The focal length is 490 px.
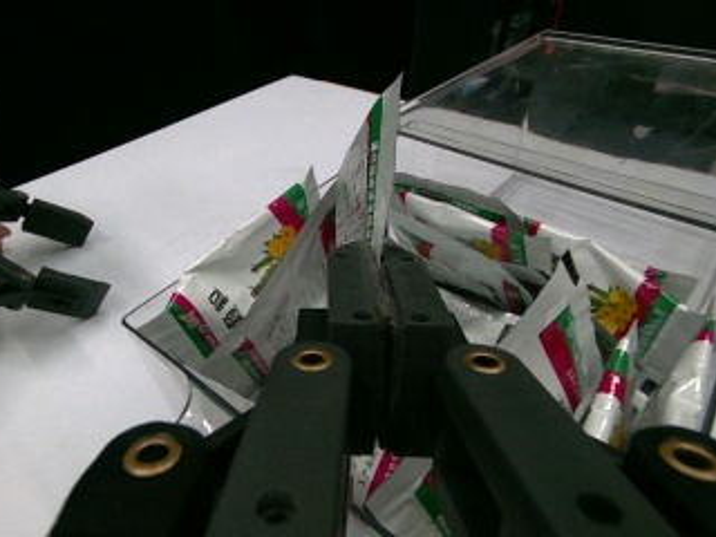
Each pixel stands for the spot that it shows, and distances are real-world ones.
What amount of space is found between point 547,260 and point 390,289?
4.78 inches

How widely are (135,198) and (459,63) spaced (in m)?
1.260

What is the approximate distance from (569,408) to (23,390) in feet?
0.847

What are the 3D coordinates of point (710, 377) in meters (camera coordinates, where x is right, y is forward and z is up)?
(0.083, 0.119, -0.026)

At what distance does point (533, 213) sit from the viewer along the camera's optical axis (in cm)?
20.0

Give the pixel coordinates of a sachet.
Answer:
(368, 168)

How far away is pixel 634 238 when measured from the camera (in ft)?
0.600

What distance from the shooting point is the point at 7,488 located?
205 mm

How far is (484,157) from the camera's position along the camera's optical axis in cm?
19.7

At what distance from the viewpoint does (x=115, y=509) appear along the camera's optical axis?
0.048 m

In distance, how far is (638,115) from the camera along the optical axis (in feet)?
1.054

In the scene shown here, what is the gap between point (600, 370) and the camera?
0.499ft

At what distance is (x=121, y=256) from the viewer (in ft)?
1.099

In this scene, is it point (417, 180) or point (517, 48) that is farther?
point (517, 48)

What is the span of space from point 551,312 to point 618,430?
31 mm

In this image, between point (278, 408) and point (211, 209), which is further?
point (211, 209)

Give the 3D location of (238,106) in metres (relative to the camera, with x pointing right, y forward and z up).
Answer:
(-0.135, 0.541, 0.183)

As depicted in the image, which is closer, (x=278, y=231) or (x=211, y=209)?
(x=278, y=231)
